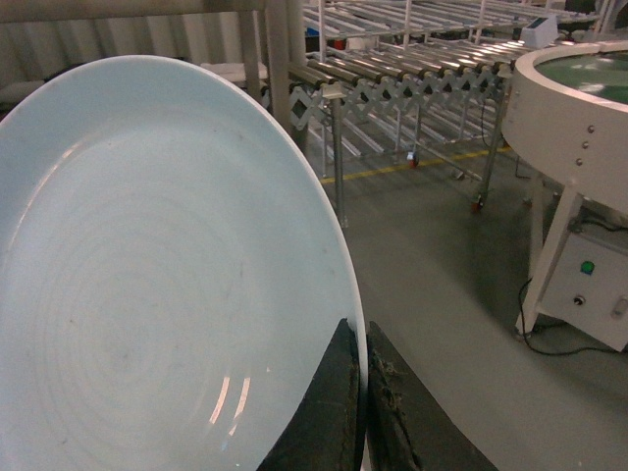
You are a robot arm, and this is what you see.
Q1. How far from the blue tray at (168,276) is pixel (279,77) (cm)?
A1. About 81.7 centimetres, straight-line.

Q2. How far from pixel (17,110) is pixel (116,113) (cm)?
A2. About 3.1 centimetres, straight-line.

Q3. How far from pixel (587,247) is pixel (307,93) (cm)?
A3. About 110.3 centimetres, straight-line.

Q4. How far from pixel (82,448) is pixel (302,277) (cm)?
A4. About 10.1 centimetres, straight-line.

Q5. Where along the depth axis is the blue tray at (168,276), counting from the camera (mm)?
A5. About 132 millimetres from the camera.

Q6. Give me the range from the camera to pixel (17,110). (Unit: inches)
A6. Roughly 5.2 inches from the viewpoint.

